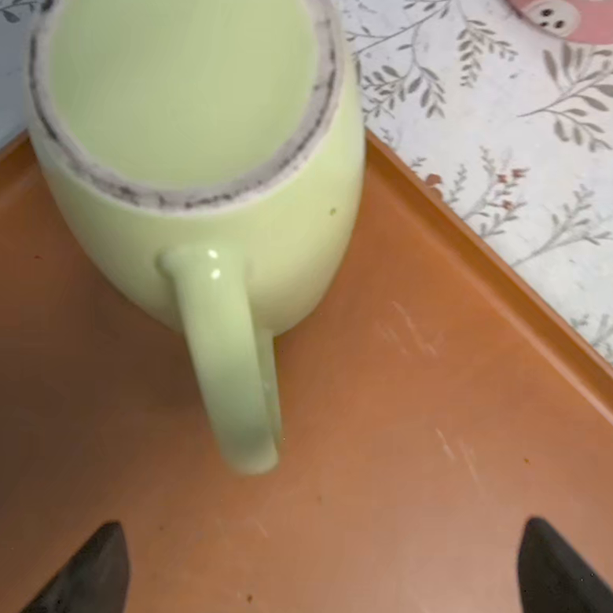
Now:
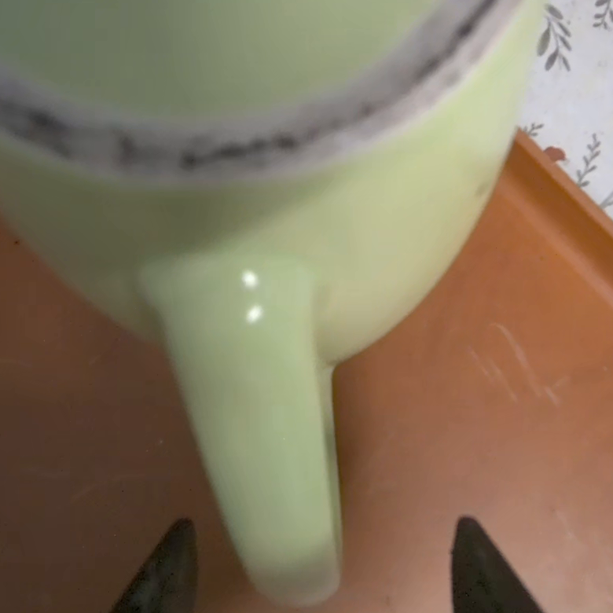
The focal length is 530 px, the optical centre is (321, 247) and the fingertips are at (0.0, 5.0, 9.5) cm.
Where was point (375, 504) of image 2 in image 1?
[308, 431]
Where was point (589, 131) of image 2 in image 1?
[458, 162]
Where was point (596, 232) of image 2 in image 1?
[459, 235]
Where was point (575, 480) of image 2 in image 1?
[449, 407]
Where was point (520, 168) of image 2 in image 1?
[405, 192]
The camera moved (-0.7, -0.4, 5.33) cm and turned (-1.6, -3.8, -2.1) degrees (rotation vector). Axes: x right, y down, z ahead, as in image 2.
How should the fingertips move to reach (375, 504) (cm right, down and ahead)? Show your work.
In image 1: (308, 431)
Lens distortion: small
With the camera's turn undone = (308, 431) rotated by (1.6, 3.8, 2.1) degrees = (337, 415)
Parallax in y = 415 - 504 = -89 px
Pixels from centre = 415 - 247 = 168 px
Depth = (focal length * move down - pixels from centre * move ahead) / parallax = (530 * (-0.4) - 168 * 5.33) / (-89) = (-212 - 895.44) / (-89) = -1107.44 / (-89) = 12.4 cm
Right of the camera: about 1.3 cm
Down from the camera: about 5.7 cm
From the fingertips = (right, down, depth) - fingertips = (1.3, 5.7, 12.4) - (0.0, 5.0, 9.5) = (1.3, 0.7, 2.9) cm
Between the fingers? no
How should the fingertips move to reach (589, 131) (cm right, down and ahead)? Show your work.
In image 1: (458, 162)
Lens distortion: small
With the camera's turn undone = (458, 162) rotated by (1.6, 3.8, 2.1) degrees = (500, 151)
Parallax in x = 500 - 589 = -89 px
Pixels from centre = 500 - 321 = 179 px
Depth = (focal length * move right - pixels from centre * move ahead) / parallax = (530 * (-0.7) - 179 * 5.33) / (-89) = (-371 - 954.07) / (-89) = -1325.07 / (-89) = 14.9 cm
Right of the camera: about 7.6 cm
Down from the camera: about -3.0 cm
From the fingertips = (right, down, depth) - fingertips = (7.6, -3.0, 14.9) - (0.0, 5.0, 9.5) = (7.6, -8.0, 5.4) cm
Between the fingers? no
